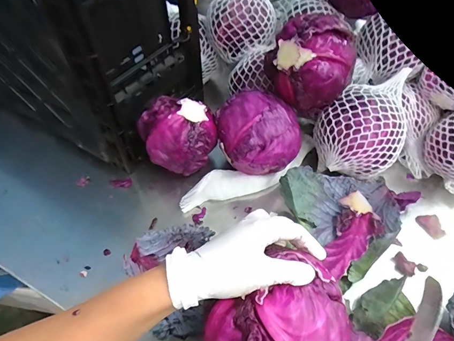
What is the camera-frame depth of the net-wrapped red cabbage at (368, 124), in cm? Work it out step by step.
Opposite edges: (361, 84), (361, 179)
Real size across the view: about 15.3 cm
Size in the image = 179 - 84 = 95 px
Focal length: about 310 px
Distance from the camera = focal length * real size / size in the image = 310 * 15.3 / 95 = 49.9 cm
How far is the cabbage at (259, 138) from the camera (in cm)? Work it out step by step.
Opposite edges: (217, 133), (301, 133)
Real size across the view: about 12.6 cm
Size in the image = 301 - 217 = 84 px
Distance from the camera = focal length * real size / size in the image = 310 * 12.6 / 84 = 46.5 cm
